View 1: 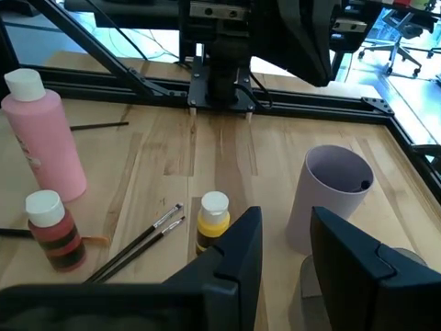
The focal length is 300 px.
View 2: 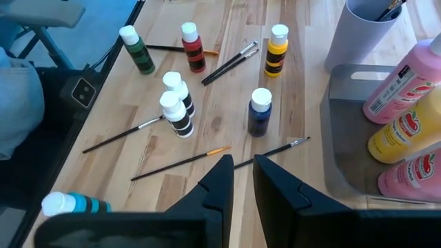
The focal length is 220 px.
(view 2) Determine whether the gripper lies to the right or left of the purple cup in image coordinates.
left

